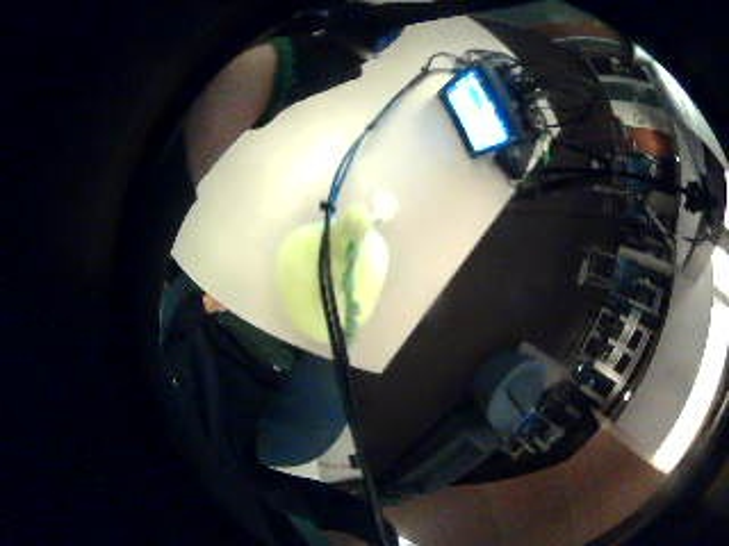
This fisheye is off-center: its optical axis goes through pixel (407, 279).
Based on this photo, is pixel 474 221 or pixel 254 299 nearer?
pixel 254 299

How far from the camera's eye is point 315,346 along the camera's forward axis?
0.812 ft

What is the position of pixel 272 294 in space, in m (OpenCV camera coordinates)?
(-0.190, 0.022, 0.201)

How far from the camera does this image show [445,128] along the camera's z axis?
0.210 m

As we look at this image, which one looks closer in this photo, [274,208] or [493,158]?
[274,208]

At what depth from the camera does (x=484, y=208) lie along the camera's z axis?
0.924ft

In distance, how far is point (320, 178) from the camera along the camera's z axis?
0.602 ft

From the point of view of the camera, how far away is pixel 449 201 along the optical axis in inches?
10.01

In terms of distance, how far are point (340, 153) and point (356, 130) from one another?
4.0cm

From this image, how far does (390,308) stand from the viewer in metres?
0.283

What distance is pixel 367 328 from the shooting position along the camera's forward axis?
277 millimetres

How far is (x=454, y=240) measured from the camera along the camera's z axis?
0.281 meters

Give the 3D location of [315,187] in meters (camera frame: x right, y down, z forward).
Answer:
(-0.117, -0.116, 0.185)

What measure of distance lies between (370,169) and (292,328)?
0.256m

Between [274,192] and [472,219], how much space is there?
0.996 feet

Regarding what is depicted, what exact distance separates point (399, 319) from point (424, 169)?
24.4 cm

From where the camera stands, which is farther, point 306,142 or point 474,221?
point 474,221

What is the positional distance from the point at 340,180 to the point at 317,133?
0.268ft

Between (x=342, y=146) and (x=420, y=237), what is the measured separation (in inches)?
6.71

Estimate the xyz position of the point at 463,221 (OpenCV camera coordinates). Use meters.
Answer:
(0.094, -0.097, 0.275)

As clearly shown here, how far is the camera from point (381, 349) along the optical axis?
0.975 ft
